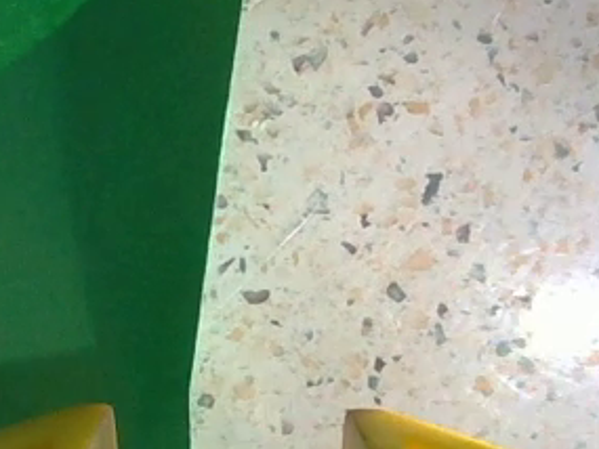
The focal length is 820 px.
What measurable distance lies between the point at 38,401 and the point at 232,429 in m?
0.029

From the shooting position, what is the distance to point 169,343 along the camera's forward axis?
4.72 inches

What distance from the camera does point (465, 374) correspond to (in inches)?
5.39

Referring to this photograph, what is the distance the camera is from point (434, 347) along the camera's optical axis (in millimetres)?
135

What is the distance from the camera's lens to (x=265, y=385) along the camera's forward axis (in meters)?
0.126

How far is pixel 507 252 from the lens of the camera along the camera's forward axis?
0.140 meters

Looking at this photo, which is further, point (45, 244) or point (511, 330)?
point (511, 330)

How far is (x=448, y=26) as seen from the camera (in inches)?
5.42

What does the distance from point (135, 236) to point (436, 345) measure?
2.03 inches

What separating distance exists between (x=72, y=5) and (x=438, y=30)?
6.0 cm

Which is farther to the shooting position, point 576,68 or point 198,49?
point 576,68

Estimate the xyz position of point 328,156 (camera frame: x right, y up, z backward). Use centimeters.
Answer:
(0.4, 1.1, -13.0)

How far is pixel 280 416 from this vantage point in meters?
0.127

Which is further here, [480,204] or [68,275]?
[480,204]

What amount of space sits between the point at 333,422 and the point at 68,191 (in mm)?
54

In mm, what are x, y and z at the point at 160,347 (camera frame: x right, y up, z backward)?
(-20, -18, -119)

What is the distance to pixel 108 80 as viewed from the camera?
11.6 cm

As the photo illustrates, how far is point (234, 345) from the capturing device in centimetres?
12.5

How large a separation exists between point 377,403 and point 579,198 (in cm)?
5.0

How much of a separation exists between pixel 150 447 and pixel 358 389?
3.3 centimetres

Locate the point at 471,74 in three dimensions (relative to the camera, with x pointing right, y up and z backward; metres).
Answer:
(0.029, 0.025, -0.139)
